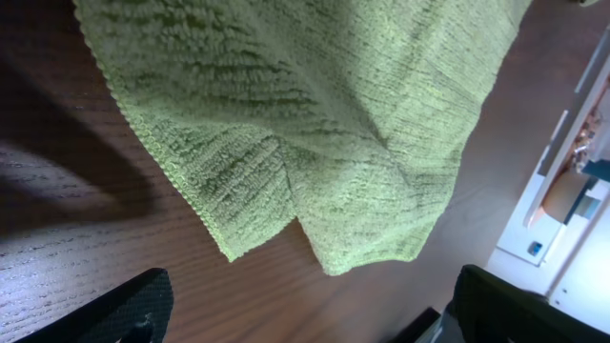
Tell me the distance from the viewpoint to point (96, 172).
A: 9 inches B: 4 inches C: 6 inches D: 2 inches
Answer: B
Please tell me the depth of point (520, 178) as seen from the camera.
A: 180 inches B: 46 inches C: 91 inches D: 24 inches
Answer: D
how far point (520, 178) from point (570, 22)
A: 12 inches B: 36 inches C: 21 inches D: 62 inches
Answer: A
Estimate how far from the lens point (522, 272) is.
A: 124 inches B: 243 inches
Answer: A
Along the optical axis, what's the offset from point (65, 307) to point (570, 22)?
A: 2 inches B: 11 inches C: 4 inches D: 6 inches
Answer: B
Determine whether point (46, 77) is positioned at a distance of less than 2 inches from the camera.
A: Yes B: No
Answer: B
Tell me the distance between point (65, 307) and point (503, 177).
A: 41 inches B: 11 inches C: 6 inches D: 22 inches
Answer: D
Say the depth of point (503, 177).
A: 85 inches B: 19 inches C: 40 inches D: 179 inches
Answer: B
